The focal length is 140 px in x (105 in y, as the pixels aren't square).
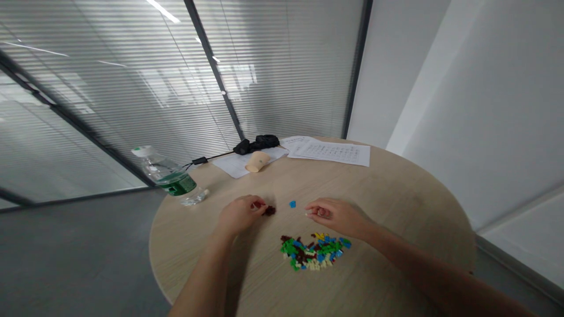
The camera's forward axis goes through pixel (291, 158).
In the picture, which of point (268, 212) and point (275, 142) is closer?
point (268, 212)

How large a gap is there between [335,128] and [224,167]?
1284mm

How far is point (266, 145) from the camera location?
0.686 metres

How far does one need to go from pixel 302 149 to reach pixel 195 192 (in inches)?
18.51

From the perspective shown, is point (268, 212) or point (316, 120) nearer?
point (268, 212)

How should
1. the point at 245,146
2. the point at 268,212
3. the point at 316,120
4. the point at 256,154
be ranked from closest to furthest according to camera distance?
the point at 268,212 < the point at 256,154 < the point at 245,146 < the point at 316,120

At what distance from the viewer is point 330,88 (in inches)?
51.90

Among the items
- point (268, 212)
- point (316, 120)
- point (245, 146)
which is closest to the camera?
point (268, 212)

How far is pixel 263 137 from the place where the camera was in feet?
2.237

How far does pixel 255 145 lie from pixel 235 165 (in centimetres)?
17.1

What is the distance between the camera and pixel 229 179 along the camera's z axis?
495mm

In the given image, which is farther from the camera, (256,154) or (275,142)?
(275,142)

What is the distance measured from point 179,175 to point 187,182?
2.8 centimetres

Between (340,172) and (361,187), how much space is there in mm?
100

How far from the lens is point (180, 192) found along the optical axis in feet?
1.131

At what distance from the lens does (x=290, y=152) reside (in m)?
0.652

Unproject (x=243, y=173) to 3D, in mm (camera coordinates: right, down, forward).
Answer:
(-180, 72, 524)

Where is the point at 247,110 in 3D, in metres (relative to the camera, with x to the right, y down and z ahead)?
(-0.684, -0.996, 2.182)

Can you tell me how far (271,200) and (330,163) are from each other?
291 millimetres

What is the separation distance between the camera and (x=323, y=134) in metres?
1.515

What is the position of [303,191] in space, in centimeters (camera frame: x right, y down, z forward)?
(3.4, 12.8, 41.8)

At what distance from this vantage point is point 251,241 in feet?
0.951

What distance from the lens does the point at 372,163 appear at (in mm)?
534
